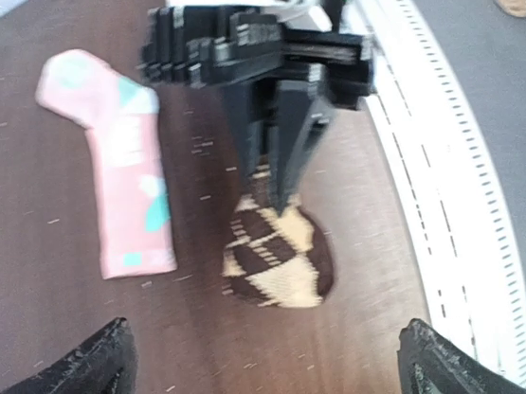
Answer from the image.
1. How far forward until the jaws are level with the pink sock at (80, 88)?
13.5 in
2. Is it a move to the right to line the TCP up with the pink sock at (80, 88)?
no
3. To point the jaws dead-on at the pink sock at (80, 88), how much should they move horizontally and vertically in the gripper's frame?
left: 10.5 in, up: 1.6 in
